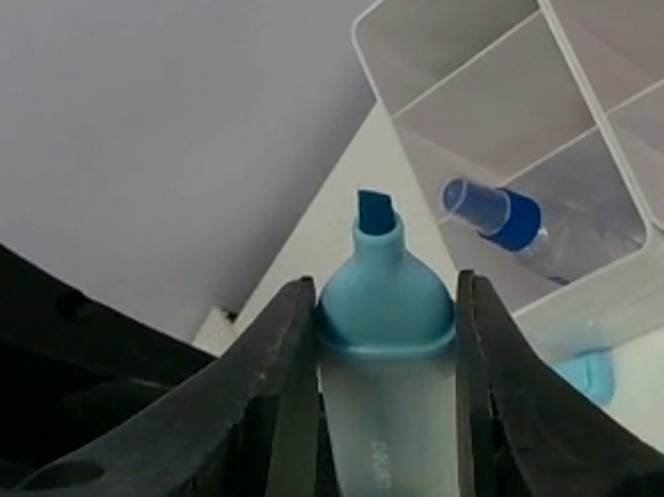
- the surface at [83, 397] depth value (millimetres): 182
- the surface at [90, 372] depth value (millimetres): 181
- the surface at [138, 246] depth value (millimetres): 655
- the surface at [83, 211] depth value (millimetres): 625
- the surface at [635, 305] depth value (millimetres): 383
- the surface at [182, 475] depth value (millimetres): 76
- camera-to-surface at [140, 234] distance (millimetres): 651
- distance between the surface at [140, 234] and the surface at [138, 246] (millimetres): 9
